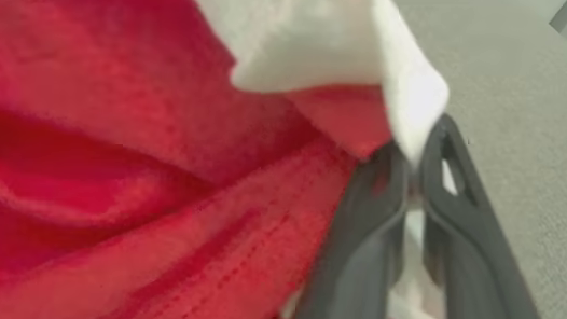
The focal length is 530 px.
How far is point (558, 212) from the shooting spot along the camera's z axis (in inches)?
11.39

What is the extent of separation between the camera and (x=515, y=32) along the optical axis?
16.61 inches

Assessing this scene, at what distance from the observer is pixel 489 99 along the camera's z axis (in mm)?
340

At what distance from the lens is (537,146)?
0.32m
